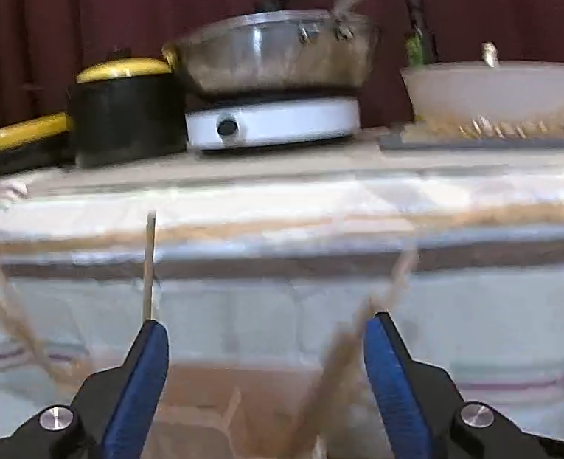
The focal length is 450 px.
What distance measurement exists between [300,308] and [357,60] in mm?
325

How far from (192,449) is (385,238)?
0.243m

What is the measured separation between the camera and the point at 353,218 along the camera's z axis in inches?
16.47

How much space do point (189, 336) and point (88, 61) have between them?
0.857 meters

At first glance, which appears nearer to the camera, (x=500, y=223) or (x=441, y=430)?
(x=441, y=430)

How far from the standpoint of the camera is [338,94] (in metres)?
0.576

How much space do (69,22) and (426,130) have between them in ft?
3.313

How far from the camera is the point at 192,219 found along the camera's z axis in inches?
18.93

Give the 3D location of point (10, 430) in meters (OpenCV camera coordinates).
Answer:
(-0.318, 0.242, 0.426)

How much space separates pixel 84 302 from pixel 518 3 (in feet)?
3.101

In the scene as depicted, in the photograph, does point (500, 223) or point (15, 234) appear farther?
point (15, 234)

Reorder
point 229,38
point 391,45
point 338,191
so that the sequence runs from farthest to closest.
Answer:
point 391,45 > point 229,38 > point 338,191

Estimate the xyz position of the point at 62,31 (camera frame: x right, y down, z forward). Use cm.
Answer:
(-59.1, -53.4, 103.1)

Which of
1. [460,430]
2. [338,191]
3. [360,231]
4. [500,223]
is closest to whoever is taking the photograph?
[460,430]

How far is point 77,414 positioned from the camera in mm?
77

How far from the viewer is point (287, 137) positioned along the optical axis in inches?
21.71

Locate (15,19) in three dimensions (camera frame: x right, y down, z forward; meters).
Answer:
(-0.748, -0.588, 1.007)

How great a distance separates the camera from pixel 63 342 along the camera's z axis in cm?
58.5

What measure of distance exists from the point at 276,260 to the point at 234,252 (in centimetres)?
4.6

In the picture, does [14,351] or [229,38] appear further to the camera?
[14,351]

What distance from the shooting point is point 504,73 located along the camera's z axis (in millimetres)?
390

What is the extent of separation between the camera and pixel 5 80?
1.043m

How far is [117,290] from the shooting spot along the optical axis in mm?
516
